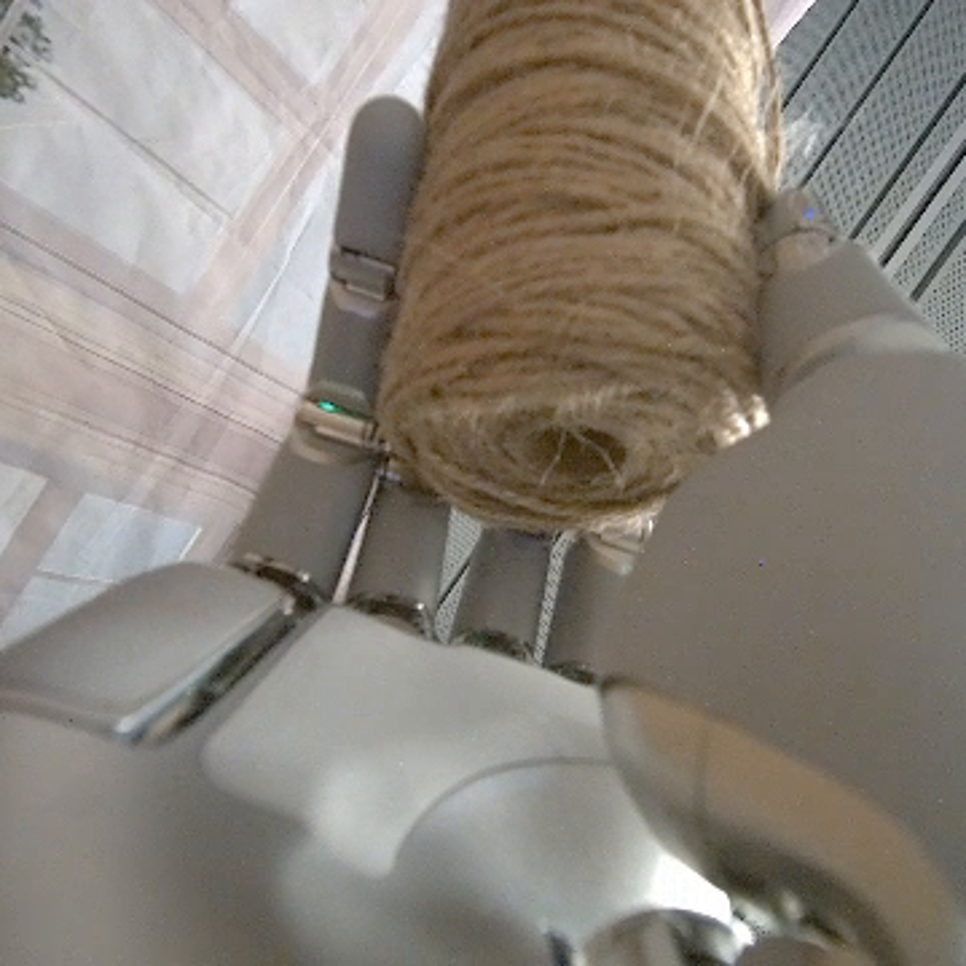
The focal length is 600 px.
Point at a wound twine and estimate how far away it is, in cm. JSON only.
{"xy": [588, 245], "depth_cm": 8.4}
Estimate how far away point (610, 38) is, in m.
0.089
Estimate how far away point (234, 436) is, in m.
0.601
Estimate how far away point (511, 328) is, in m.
0.083
